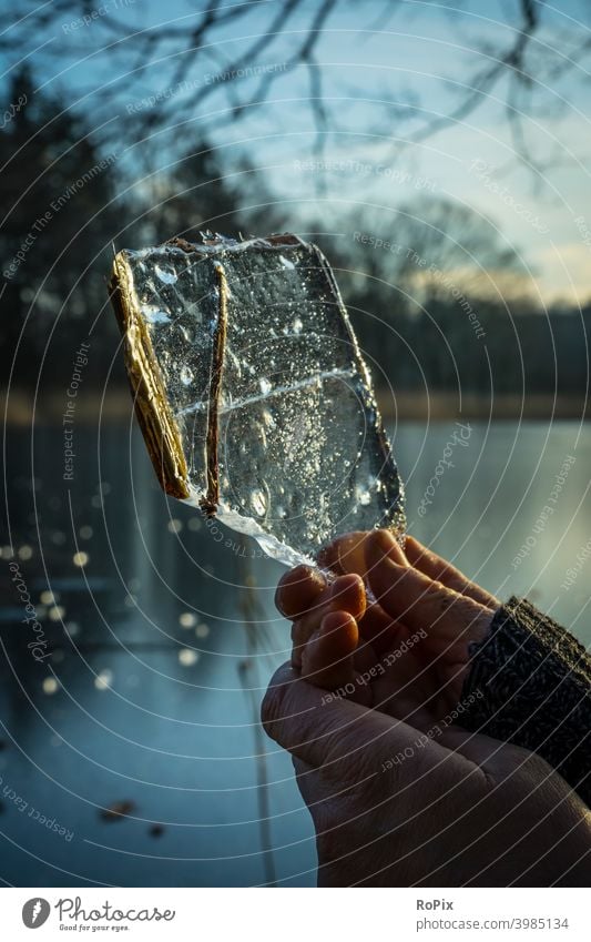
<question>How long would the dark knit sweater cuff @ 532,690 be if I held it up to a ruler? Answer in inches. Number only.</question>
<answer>3.7</answer>
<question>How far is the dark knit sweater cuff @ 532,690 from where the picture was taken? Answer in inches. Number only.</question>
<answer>26.8</answer>
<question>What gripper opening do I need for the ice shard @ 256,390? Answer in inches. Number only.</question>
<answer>4.2</answer>
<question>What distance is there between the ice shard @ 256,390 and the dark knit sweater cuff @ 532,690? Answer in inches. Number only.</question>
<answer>7.1</answer>
